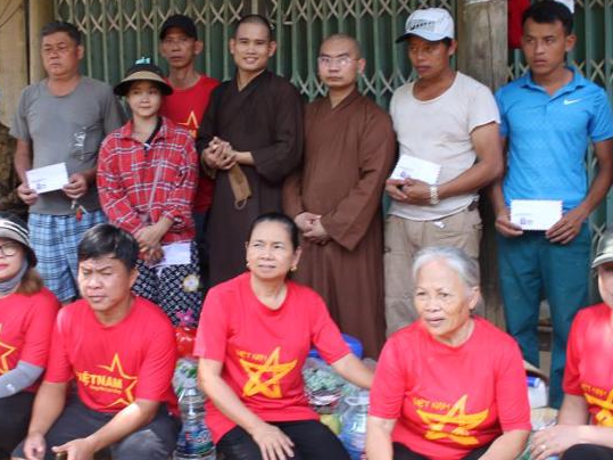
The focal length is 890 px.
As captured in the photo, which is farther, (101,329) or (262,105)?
(262,105)

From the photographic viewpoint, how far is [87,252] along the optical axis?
10.6 ft

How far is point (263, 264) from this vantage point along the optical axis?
3.22 meters

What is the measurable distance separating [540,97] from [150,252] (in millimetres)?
1849

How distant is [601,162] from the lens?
13.1 ft

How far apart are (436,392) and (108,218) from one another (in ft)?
5.99

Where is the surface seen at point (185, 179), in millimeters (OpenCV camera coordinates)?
(-550, -231, 4026)

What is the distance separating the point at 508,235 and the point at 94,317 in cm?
180

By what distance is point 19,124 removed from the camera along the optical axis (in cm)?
445

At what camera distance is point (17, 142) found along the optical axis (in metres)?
4.53

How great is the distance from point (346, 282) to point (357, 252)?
15cm

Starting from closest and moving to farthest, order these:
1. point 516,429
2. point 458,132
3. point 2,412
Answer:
point 516,429, point 2,412, point 458,132

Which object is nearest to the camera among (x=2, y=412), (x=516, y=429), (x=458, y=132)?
(x=516, y=429)

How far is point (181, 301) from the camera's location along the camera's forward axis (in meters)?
4.14

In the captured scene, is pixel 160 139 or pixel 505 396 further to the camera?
pixel 160 139

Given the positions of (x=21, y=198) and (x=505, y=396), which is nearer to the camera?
(x=505, y=396)

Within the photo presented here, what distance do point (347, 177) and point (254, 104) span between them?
559mm

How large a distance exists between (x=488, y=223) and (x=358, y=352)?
35.2 inches

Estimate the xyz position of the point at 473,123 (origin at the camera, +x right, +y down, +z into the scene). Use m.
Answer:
(0.73, -0.46, 3.92)

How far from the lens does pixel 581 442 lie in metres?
2.78

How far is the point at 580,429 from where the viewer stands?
282 cm

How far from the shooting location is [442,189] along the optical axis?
3.90 meters

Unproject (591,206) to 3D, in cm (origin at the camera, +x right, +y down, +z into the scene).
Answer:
(123, -10, 391)
